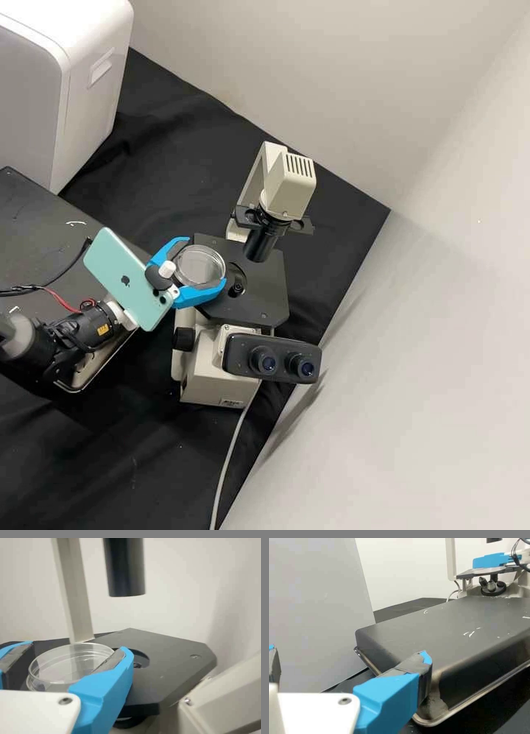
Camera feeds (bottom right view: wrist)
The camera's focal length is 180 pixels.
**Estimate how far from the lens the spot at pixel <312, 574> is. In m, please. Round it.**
0.38m

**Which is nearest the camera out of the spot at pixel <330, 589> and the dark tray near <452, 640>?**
The dark tray near <452, 640>

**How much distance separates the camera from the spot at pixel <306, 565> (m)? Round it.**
0.37m

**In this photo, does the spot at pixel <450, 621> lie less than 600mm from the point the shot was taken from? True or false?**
True

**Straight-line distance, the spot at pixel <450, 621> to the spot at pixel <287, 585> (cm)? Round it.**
32cm

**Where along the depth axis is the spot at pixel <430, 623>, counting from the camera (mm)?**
366mm

